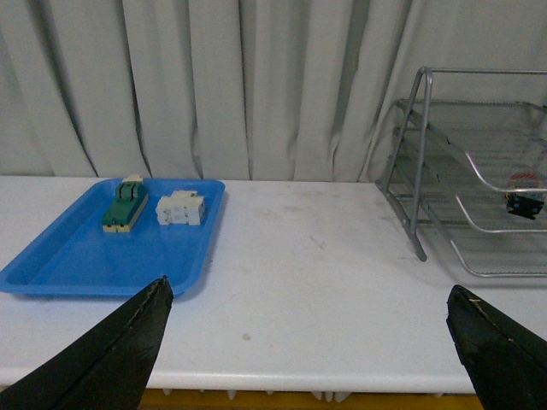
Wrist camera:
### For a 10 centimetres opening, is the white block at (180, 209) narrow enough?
Yes

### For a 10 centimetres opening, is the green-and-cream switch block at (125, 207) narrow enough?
Yes

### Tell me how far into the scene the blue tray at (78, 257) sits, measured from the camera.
52 centimetres

